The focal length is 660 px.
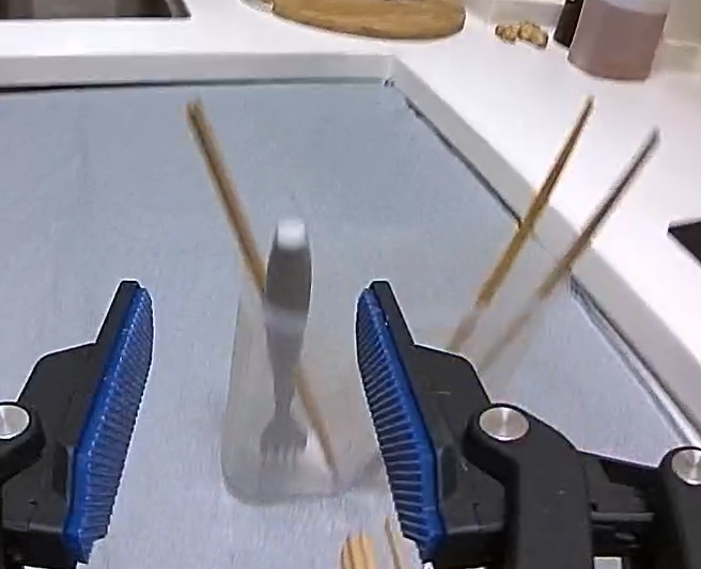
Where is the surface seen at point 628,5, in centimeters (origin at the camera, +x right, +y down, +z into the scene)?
(39.6, -35.6, 78.7)

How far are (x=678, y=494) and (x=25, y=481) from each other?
0.079m

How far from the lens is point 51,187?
0.522 meters

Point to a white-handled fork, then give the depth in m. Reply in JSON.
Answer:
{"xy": [285, 294], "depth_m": 0.250}

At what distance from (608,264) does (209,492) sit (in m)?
0.346

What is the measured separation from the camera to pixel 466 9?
97.3 cm

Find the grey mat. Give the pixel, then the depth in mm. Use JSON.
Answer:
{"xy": [86, 208], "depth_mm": 511}

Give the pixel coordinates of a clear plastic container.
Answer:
(289, 443)

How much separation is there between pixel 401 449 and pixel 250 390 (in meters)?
0.220

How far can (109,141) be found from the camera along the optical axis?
0.593 metres

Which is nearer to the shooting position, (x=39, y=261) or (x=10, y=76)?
(x=39, y=261)

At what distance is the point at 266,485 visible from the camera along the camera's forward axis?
1.154 feet

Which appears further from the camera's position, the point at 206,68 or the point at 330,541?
the point at 206,68

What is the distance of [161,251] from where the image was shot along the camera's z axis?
19.48 inches

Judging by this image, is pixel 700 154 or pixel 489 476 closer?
pixel 489 476

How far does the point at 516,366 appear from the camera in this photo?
0.477 meters

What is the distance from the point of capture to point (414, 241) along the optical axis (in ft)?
1.855

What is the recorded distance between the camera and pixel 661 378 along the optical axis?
0.465m

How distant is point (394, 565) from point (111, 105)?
0.536 meters

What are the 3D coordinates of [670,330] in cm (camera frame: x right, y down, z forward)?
(23.9, 4.5, 45.3)
